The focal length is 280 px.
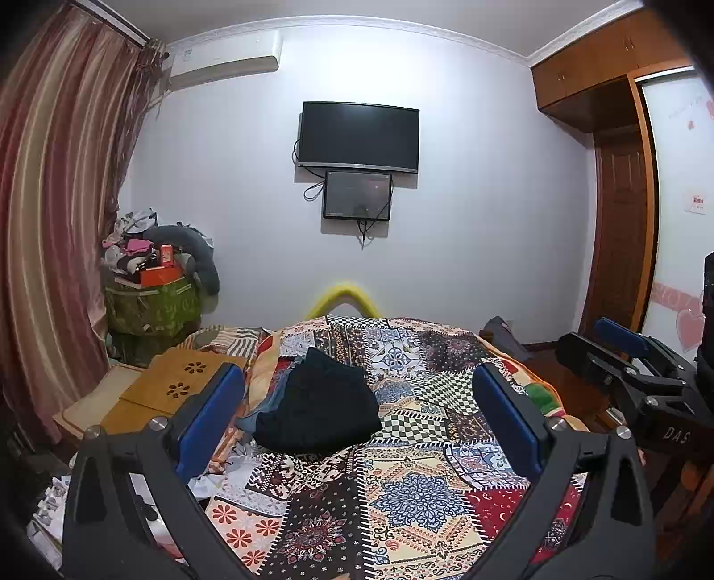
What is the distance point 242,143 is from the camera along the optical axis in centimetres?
147.8

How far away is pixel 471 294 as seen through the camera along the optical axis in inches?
72.78

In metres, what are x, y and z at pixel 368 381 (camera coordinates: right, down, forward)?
(0.033, 0.292, 0.824)

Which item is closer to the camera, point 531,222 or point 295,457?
point 295,457

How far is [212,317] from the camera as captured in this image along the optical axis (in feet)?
5.72

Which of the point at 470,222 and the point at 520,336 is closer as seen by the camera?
the point at 470,222

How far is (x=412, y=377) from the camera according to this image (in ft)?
2.65

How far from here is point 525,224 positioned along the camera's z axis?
5.713 ft

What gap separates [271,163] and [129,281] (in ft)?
3.69

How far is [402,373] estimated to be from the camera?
32.41 inches

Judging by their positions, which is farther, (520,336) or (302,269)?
(520,336)

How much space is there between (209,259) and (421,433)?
1.57 m

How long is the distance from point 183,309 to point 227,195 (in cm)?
77.6

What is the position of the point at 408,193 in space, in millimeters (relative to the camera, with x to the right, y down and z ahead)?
(318, -600, 1643)

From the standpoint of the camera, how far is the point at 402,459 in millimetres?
415

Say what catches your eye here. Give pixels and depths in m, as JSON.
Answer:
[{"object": "patchwork bedspread", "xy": [402, 491], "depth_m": 0.324}]

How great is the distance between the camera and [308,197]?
160.9 cm

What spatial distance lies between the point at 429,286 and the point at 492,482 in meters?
1.53
